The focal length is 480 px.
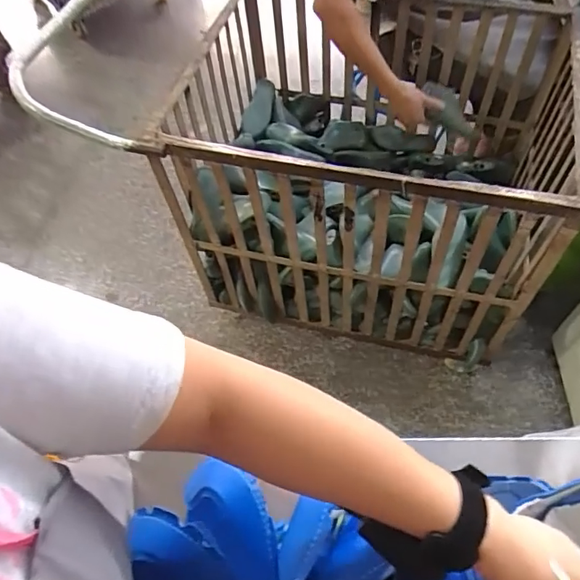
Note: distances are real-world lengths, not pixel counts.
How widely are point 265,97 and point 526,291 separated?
3.241 feet

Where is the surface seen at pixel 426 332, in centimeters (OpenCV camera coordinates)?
(36.4, 11.4, 126.1)

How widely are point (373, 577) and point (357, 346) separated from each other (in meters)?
1.128

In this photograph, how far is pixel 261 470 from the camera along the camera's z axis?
0.319m

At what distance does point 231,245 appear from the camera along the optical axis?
1161mm

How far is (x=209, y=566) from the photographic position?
0.386 meters

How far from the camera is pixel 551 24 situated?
110.4 centimetres

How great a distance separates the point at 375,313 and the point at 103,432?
104.5cm

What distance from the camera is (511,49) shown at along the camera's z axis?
1.189 meters

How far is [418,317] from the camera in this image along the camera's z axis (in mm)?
1199

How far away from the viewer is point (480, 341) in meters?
1.181

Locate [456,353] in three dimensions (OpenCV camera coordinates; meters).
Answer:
(0.453, 0.173, 1.281)

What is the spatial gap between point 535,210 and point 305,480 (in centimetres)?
66.3

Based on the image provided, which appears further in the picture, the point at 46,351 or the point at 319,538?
the point at 319,538

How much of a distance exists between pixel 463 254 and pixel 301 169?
49.8 cm

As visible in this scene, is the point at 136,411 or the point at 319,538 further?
the point at 319,538

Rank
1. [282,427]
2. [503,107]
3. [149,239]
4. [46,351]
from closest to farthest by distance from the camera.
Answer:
[46,351], [282,427], [503,107], [149,239]

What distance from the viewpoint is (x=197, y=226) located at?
116.2 centimetres

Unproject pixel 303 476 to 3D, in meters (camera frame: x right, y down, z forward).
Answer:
(0.009, 0.122, 0.310)

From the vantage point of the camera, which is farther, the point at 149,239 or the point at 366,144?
the point at 149,239

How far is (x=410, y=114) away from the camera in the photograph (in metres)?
1.235

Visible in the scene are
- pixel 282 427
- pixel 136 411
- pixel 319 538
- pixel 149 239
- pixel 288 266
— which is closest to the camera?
pixel 136 411

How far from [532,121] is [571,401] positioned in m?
0.780
